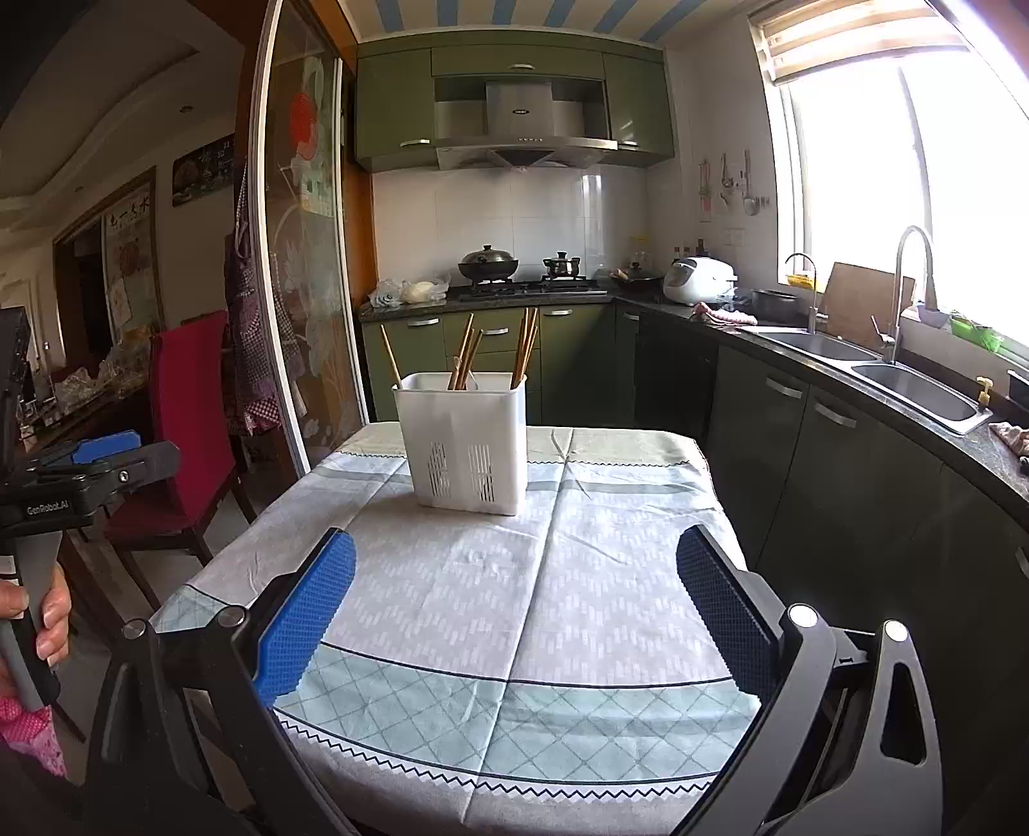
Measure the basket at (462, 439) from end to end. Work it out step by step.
Physical size ≈ 14.0 cm
Opposite edges: (404, 444), (526, 444)
Apparent size = 526 - 404 = 122 px
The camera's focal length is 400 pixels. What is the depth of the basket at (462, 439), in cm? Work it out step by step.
Distance = focal length · physical size / apparent size = 400 · 14.0 / 122 = 45.9 cm
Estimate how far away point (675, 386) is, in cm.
138.0
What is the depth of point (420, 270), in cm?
219.0
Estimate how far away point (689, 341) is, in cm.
124.2
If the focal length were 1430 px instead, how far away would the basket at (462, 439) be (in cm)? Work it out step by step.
Distance = focal length · physical size / apparent size = 1430 · 14.0 / 122 = 164.1 cm
